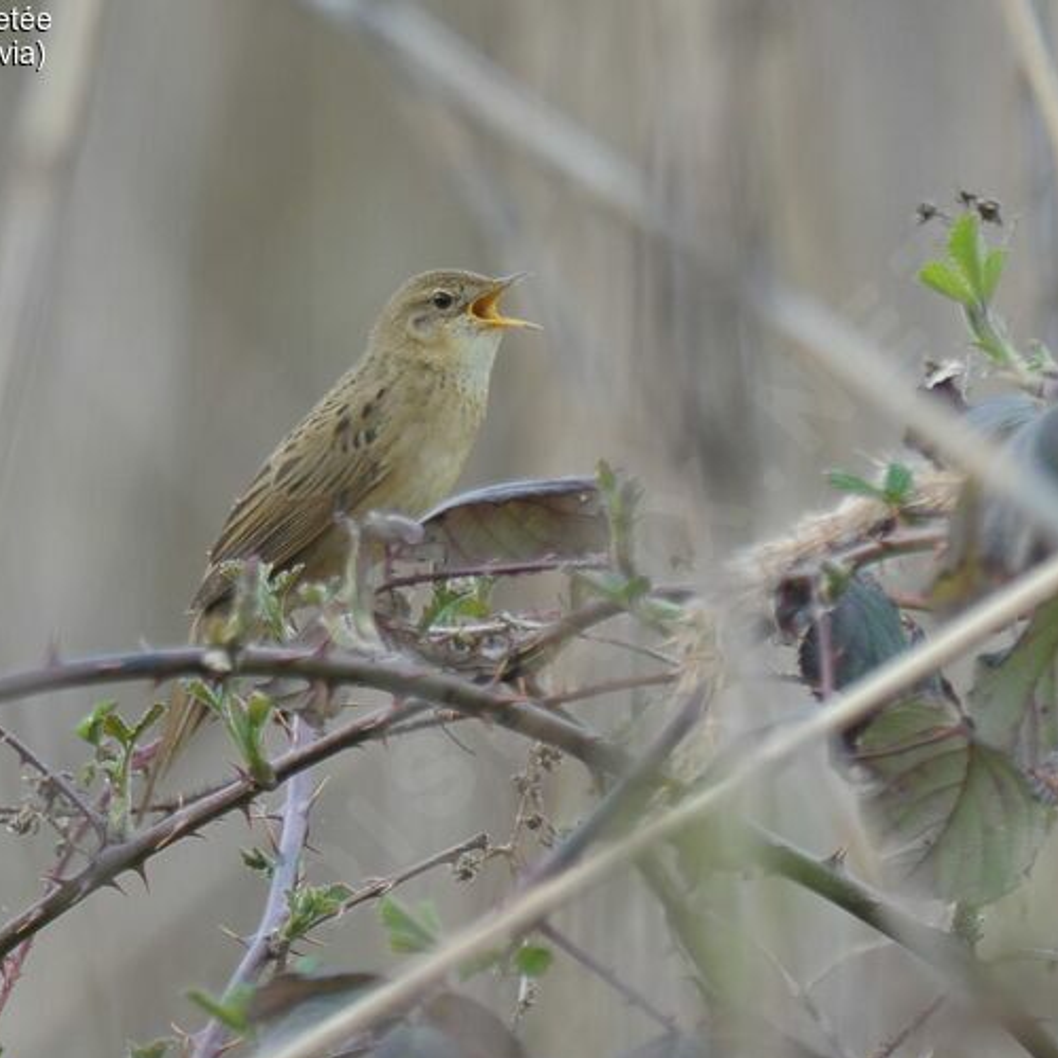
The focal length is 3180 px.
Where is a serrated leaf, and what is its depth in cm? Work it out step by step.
Location: (946, 803)
Edge pixels: (877, 716), (1012, 887)
Span in the image = sqrt((1012 - 877)^2 + (887 - 716)^2) = 218 px
Actual span: about 4.2 cm
Depth = focal length * actual span / span in the image = 3180 * 4.2 / 218 = 61.3 cm
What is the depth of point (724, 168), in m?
0.617
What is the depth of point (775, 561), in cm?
62.5
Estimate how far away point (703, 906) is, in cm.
59.9
